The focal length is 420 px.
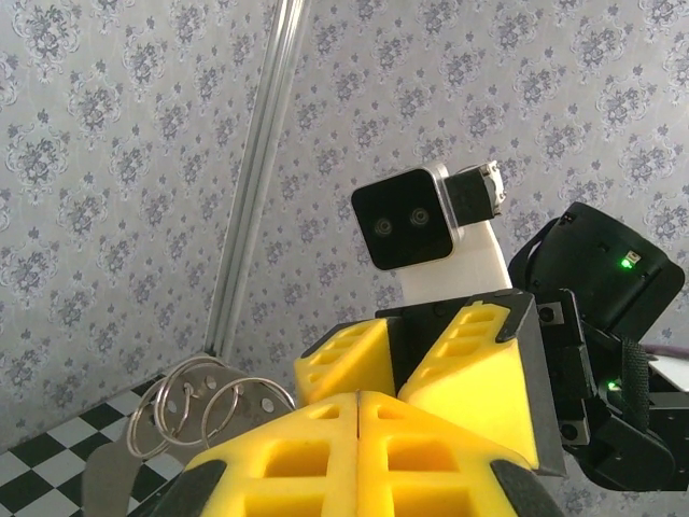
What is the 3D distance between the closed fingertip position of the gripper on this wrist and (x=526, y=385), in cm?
5.2

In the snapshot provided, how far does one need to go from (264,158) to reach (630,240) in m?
0.657

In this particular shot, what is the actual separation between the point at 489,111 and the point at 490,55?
3.22 inches

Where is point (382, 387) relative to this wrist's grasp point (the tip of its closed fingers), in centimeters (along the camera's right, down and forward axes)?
(1.1, 1.4, 6.9)

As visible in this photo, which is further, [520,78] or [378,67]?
[378,67]

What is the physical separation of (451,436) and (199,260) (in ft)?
2.468

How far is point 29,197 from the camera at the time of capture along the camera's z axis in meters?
0.456

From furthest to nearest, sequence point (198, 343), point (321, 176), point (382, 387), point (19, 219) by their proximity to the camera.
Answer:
point (198, 343) → point (321, 176) → point (19, 219) → point (382, 387)

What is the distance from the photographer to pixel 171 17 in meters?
0.536

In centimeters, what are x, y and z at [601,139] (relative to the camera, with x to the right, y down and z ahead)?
(35.8, -17.0, 59.5)

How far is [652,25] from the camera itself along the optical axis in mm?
556

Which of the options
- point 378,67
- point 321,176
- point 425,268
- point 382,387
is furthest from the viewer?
point 321,176

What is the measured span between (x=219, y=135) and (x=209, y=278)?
272mm

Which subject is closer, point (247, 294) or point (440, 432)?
point (440, 432)

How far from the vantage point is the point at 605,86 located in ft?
1.916

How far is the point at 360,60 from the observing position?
703mm

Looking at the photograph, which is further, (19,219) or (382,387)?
(19,219)

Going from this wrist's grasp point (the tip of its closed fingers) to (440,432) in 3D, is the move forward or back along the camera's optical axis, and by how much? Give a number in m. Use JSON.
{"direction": "back", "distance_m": 0.021}

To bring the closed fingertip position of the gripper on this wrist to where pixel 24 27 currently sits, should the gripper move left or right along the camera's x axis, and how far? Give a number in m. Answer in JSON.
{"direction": "left", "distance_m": 0.311}

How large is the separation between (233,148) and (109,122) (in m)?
0.246

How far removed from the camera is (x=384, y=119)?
0.703 metres

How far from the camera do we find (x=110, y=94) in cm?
49.8

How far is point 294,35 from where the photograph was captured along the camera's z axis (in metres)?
0.724

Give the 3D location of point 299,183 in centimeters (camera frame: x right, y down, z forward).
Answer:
(-9.2, -13.8, 77.6)

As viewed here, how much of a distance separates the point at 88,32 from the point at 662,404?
60.2 cm

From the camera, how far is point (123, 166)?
0.549 meters

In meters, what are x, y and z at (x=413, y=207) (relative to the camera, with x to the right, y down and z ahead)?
(0.028, -0.023, 0.186)
